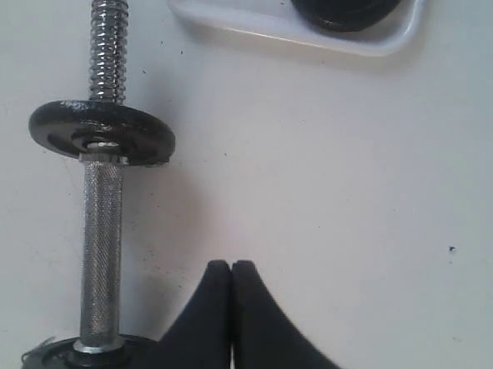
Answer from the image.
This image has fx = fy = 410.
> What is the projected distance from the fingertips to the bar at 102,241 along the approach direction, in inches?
5.2
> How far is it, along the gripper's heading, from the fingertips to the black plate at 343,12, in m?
0.223
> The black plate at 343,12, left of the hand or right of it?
right
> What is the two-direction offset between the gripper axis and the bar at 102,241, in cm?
left: 8.0 / down: 5.6
